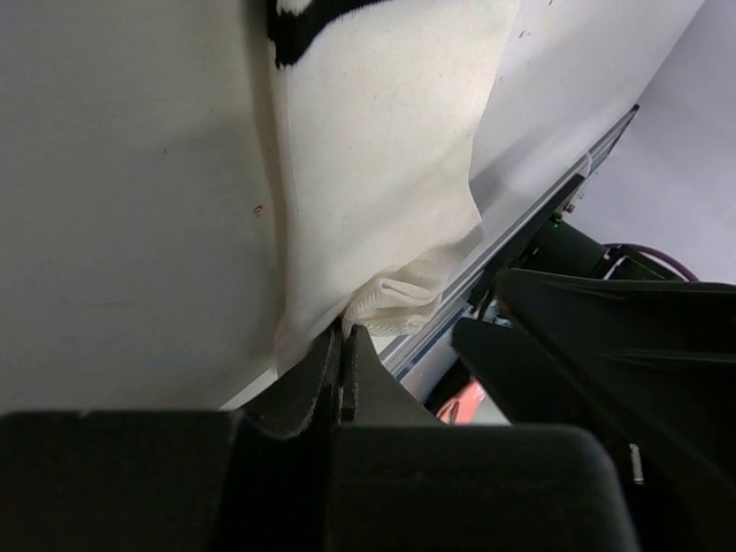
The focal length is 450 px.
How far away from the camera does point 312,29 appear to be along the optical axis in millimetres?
66

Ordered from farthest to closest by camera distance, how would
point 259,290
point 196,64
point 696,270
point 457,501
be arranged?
point 696,270 → point 259,290 → point 196,64 → point 457,501

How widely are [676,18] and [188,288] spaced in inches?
18.50

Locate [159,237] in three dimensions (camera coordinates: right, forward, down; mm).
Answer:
(-32, 69, -6)

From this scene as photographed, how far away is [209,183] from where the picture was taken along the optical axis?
0.071 m

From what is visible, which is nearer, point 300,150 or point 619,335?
point 300,150

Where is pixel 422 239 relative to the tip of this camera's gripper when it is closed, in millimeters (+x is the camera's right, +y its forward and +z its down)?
(25, 3, -31)

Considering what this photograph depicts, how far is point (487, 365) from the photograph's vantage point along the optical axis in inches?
7.06

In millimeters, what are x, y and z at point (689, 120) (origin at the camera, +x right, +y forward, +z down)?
(394, 542, -193)

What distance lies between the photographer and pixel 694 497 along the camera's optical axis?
0.116 m

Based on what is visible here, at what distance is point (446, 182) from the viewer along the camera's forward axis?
14.7cm

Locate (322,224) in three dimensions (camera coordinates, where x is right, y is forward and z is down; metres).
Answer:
(-0.010, 0.102, -0.012)

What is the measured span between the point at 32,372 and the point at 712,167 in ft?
2.292

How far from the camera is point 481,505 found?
0.097 feet

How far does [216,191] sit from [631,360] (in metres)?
0.126

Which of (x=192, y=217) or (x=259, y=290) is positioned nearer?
(x=192, y=217)

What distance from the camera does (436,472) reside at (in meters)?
0.031

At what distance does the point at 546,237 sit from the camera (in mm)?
414

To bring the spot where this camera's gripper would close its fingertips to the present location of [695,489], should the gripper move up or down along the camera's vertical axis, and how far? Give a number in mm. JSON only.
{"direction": "down", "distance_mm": 37}

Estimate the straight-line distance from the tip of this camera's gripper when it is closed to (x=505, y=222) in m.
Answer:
0.207

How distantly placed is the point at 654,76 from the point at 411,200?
22.64 inches

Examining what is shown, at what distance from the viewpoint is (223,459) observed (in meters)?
0.034

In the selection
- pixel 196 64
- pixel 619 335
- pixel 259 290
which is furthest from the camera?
pixel 619 335

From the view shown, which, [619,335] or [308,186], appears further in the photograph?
[619,335]

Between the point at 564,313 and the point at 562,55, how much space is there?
4.29 inches

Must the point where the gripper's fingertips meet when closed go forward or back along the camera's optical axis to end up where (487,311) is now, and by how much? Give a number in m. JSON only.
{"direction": "forward", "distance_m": 0.278}

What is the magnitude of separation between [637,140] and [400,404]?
0.655m
